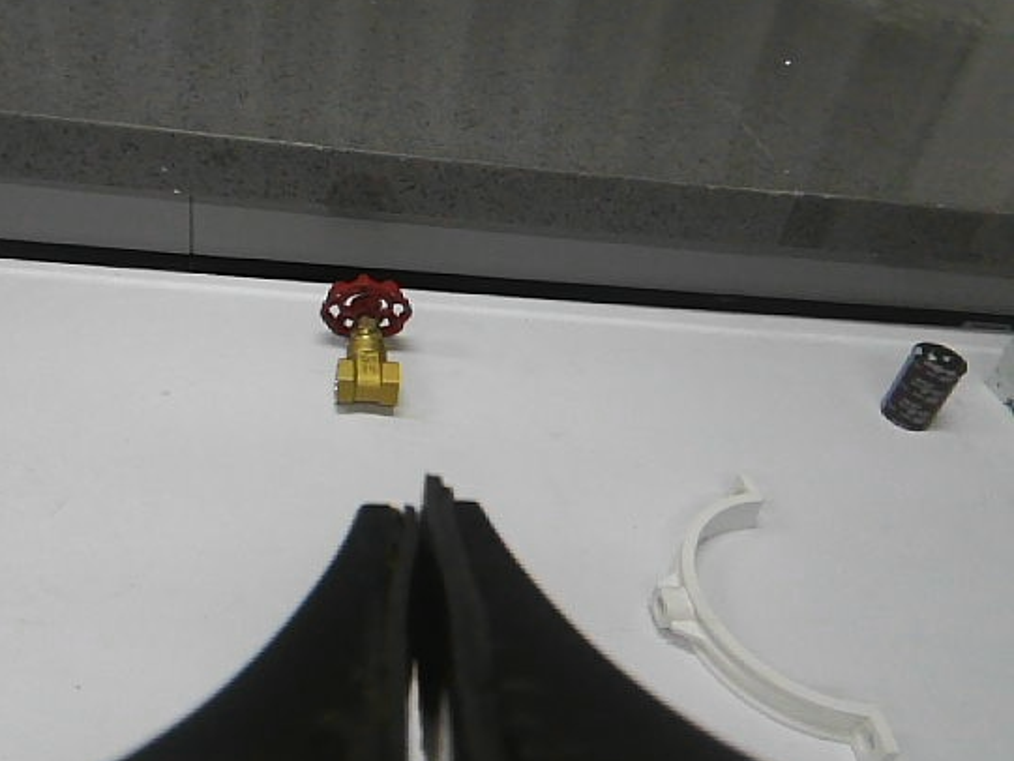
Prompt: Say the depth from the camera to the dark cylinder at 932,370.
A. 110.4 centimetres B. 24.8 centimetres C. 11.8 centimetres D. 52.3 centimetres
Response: D

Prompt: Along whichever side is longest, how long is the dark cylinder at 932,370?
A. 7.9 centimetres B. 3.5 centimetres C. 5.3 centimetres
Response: C

